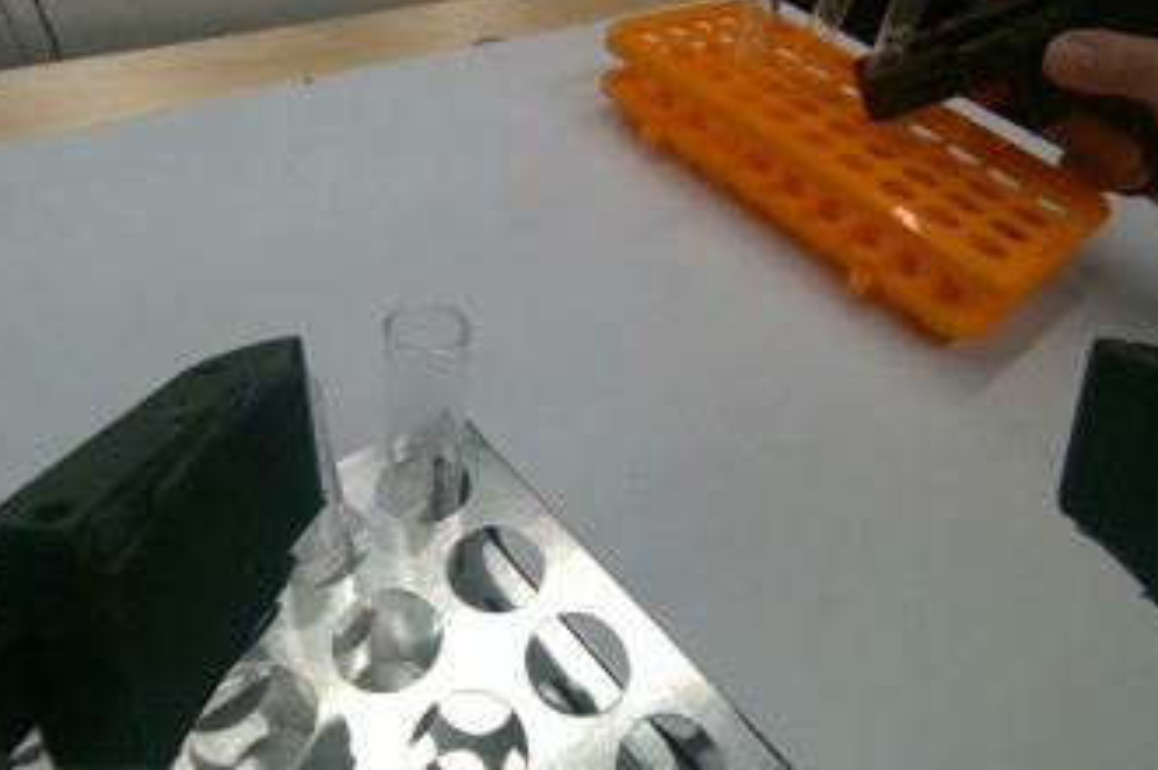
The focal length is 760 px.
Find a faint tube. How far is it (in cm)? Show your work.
Location: (425, 330)
Opposite edges: (388, 412), (465, 413)
Apparent span = sqrt((465 - 388)^2 + (413 - 412)^2) = 77 px
Real span: about 1.4 cm
Distance = focal length * real span / apparent span = 760 * 1.4 / 77 = 13.8 cm
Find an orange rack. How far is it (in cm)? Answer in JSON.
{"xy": [946, 218], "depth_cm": 32.8}
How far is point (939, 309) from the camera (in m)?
0.323
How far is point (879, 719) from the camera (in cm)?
21.4
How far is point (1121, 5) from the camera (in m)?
0.306
